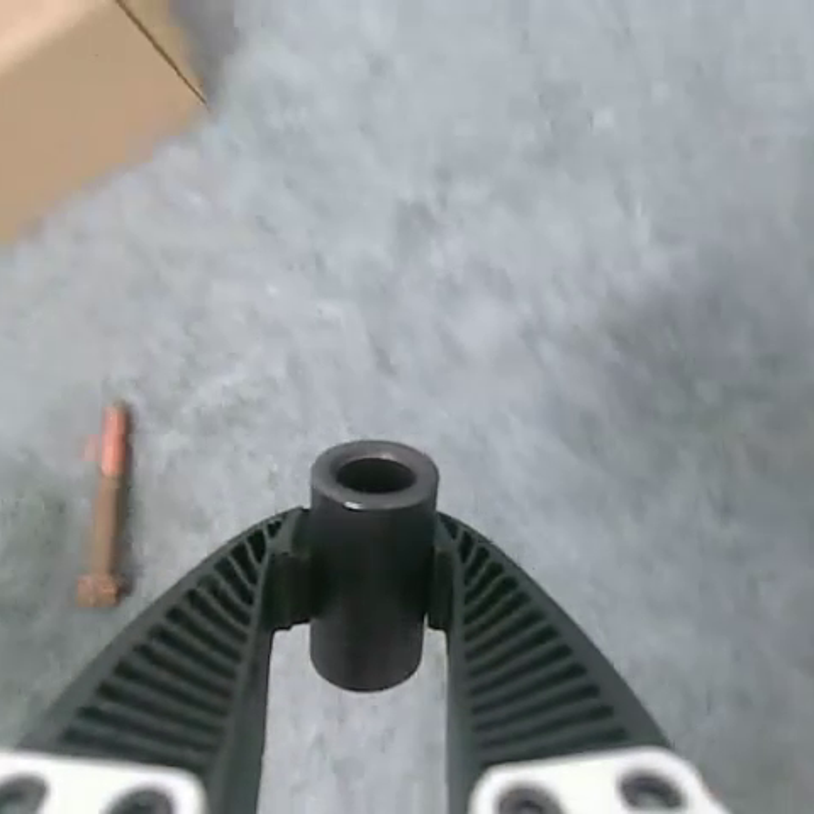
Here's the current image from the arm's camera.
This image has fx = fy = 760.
- Do you know how wide the dark sleeve is?
- roughly 0.7 inches
- What's the z-distance of the dark sleeve from the camera?
- roughly 4.5 inches
- What's the overall length of the dark sleeve?
- roughly 1.6 inches
